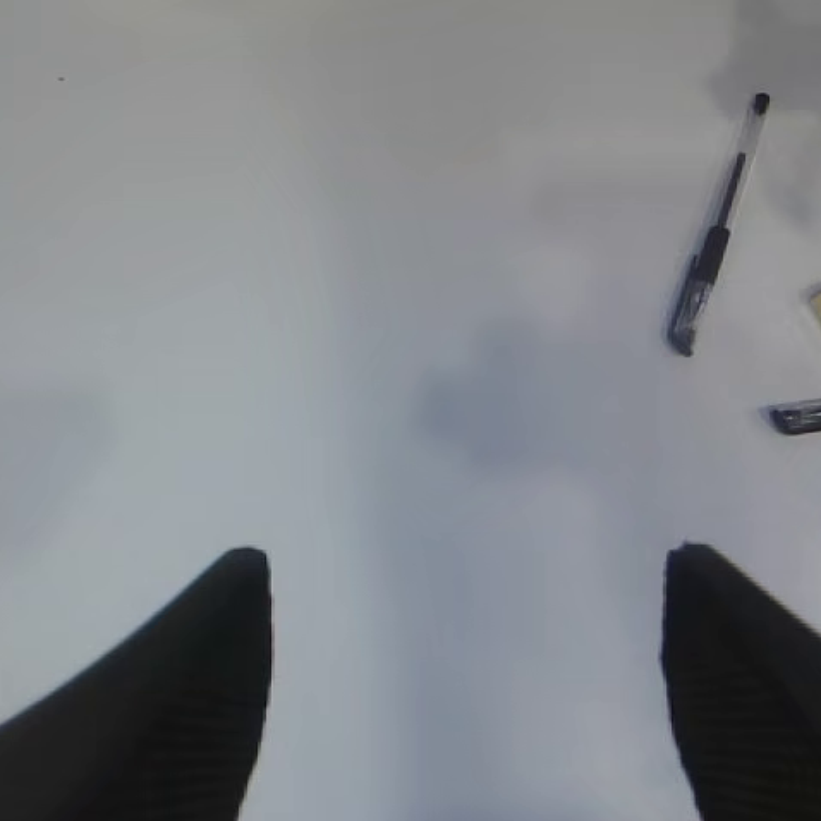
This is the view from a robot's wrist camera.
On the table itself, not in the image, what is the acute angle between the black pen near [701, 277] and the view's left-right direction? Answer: 67°.
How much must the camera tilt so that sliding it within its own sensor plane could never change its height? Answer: 15°.
